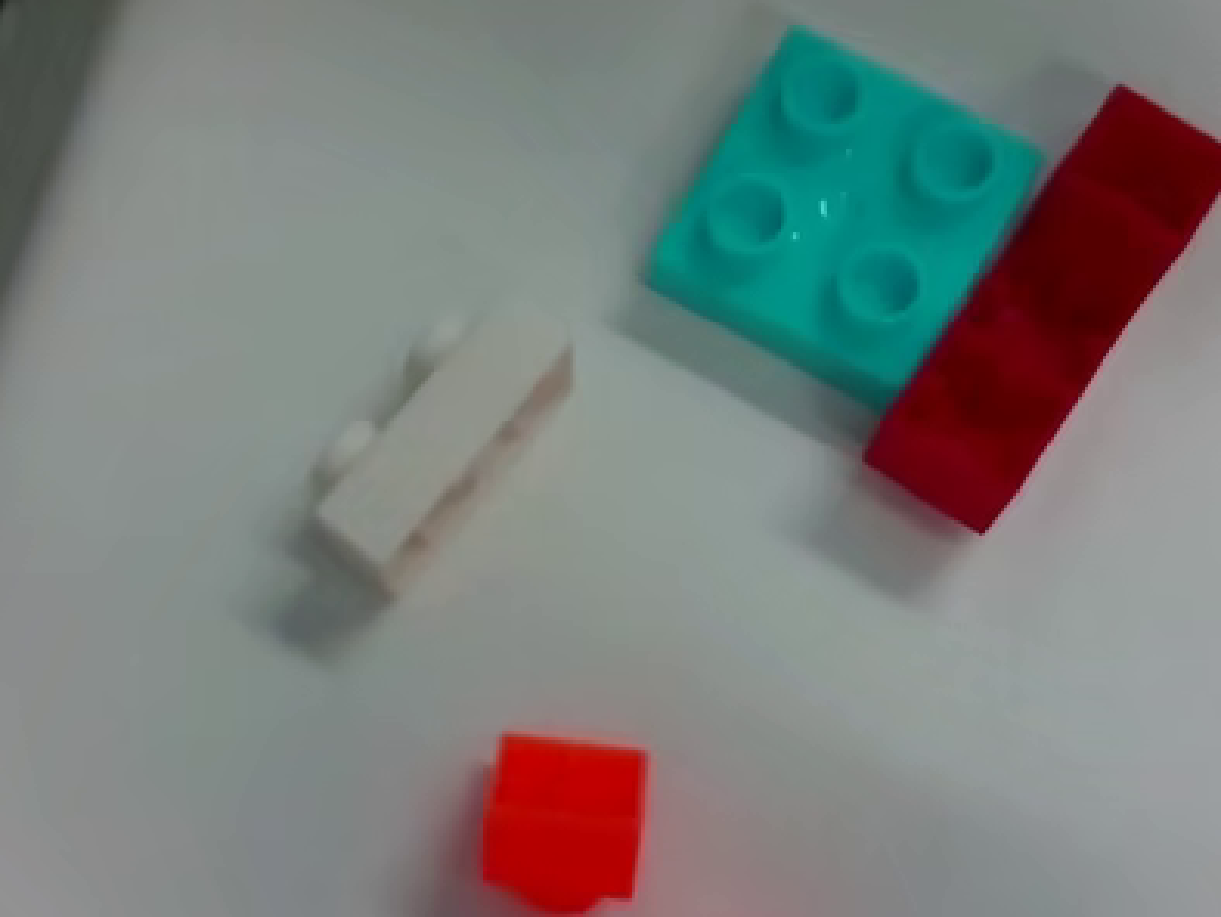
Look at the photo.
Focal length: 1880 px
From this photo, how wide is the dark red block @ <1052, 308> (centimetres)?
1.5
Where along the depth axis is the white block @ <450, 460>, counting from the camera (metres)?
0.194
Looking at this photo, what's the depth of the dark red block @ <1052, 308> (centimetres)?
19.9
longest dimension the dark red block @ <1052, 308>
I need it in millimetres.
49
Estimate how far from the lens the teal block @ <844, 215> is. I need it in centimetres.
20.1
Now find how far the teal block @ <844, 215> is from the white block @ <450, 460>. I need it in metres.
0.050
